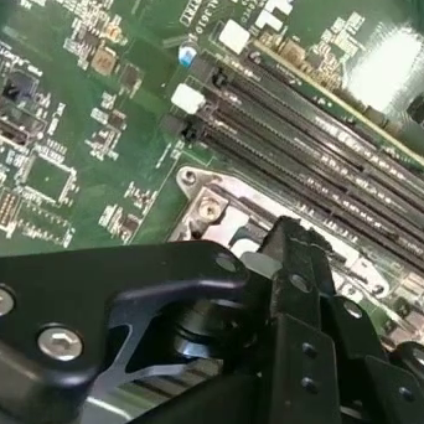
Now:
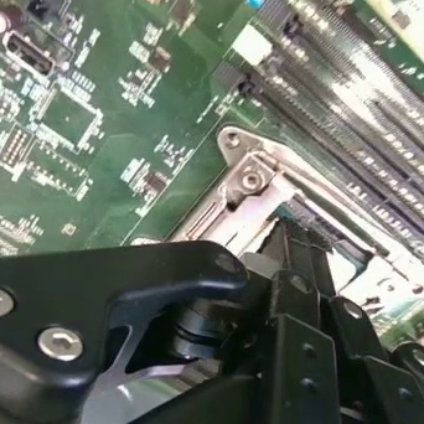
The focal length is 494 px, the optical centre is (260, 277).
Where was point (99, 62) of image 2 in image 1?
[67, 128]
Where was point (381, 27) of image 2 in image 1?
[285, 71]
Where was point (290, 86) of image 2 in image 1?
[230, 127]
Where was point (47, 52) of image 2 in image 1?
[22, 127]
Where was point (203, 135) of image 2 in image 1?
[164, 178]
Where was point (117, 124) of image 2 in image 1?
[89, 178]
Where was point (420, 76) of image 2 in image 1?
[329, 104]
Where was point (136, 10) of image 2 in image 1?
[93, 82]
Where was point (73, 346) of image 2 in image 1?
on the gripper
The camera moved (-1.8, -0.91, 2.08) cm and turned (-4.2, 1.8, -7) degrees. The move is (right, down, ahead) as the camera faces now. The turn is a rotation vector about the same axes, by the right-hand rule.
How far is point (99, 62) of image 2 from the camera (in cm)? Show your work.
Match in image 1: (67, 128)
Lens distortion: small
Without the rotation = (67, 128) rotated by (4.2, -1.8, 7) degrees = (66, 61)
Parallax in x = 66 − 99 = -33 px
Pixels from centre = 66 − 260 = -194 px
Depth = (focal length × move right − pixels from centre × move ahead) / parallax = (494 × (-1.8) − (-194) × 2.08) / (-33) = (-889.2 − (-403.52)) / (-33) = -485.68 / (-33) = 14.7 cm
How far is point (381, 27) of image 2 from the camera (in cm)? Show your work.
Match in image 1: (285, 71)
Lens distortion: small
Without the rotation = (285, 71) rotated by (4.2, -1.8, 7) degrees = (298, 31)
Parallax in x = 298 − 381 = -83 px
Pixels from centre = 298 − 260 = 38 px
Depth = (focal length × move right − pixels from centre × move ahead) / parallax = (494 × (-1.8) − 38 × 2.08) / (-83) = (-889.2 − 79.04) / (-83) = -968.24 / (-83) = 11.7 cm
